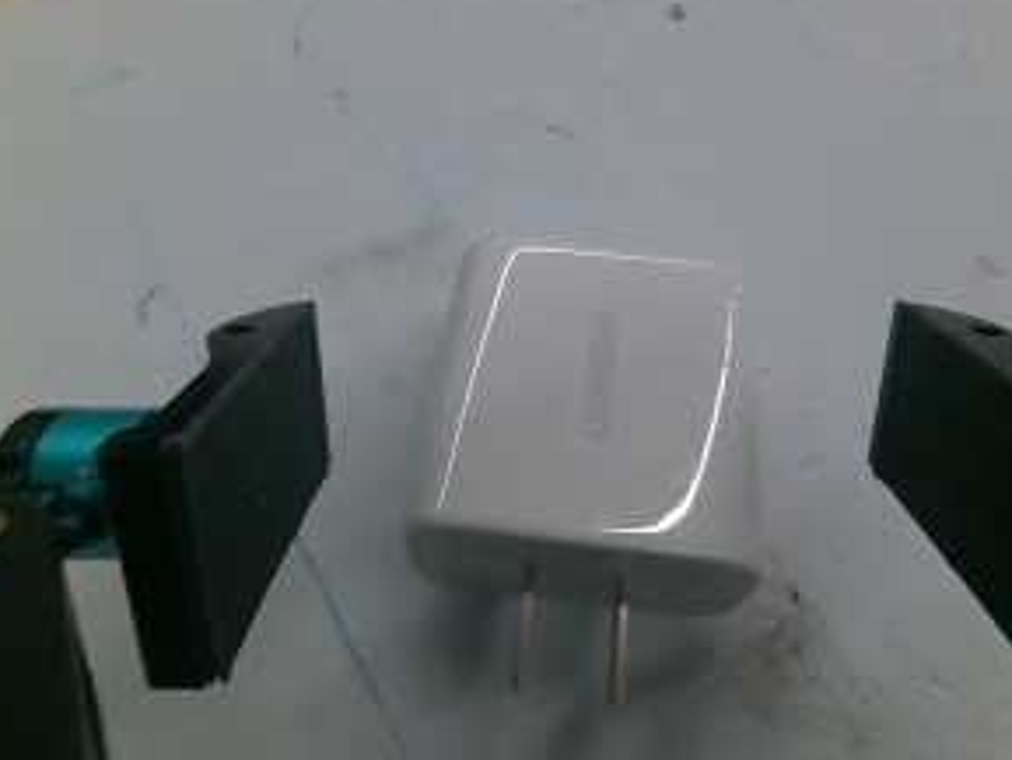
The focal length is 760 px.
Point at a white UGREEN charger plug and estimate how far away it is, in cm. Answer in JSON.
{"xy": [590, 460], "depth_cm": 10.2}
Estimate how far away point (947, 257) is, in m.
0.159
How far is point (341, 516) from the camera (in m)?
0.122
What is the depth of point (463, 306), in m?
0.116
